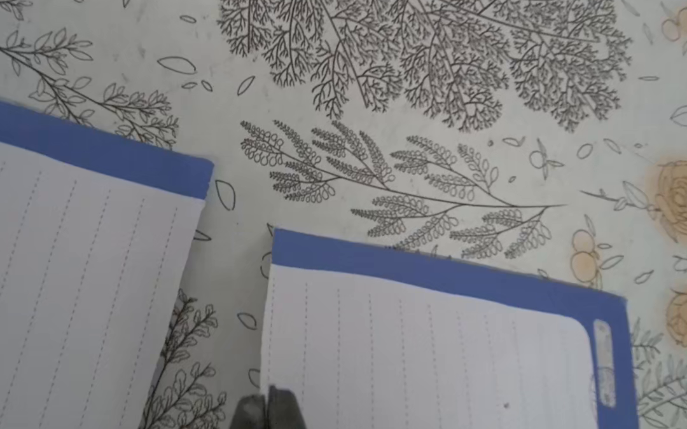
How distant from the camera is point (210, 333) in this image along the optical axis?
118 mm

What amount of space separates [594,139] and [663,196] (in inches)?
1.27

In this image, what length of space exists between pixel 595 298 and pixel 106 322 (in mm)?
155

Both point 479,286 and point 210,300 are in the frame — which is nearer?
point 210,300

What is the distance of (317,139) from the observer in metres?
0.13

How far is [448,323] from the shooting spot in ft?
0.47

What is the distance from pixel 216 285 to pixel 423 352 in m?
0.06

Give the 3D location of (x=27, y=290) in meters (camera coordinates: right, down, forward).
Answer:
(-0.082, 0.019, 0.101)

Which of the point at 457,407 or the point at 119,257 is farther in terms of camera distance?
the point at 457,407

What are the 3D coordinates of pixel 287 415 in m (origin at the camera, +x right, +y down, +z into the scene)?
(-0.011, 0.036, 0.086)

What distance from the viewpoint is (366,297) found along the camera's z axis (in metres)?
0.13

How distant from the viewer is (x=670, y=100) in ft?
0.60

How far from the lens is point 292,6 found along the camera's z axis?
0.13 m

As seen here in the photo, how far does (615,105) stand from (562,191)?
3.9 centimetres

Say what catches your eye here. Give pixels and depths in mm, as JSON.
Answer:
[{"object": "blue-bordered letter paper", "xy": [435, 379], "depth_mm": 141}]

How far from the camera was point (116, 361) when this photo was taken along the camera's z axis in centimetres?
10.8

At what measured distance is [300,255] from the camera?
0.420ft

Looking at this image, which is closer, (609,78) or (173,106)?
(173,106)
